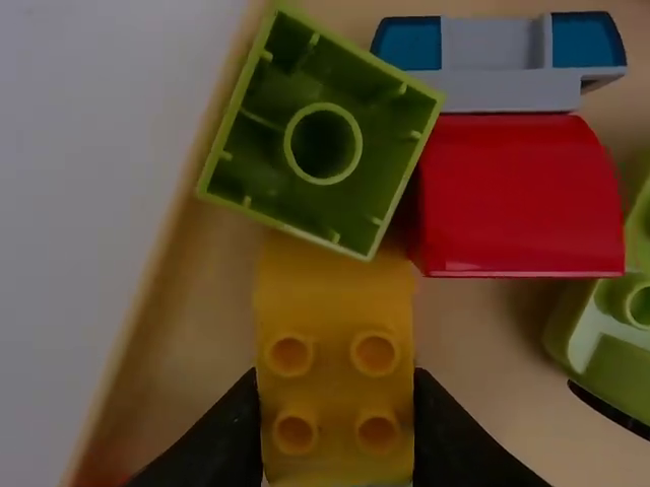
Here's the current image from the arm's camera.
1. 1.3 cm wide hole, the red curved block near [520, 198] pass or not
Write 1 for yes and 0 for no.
0
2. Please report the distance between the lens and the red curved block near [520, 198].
6.3 cm
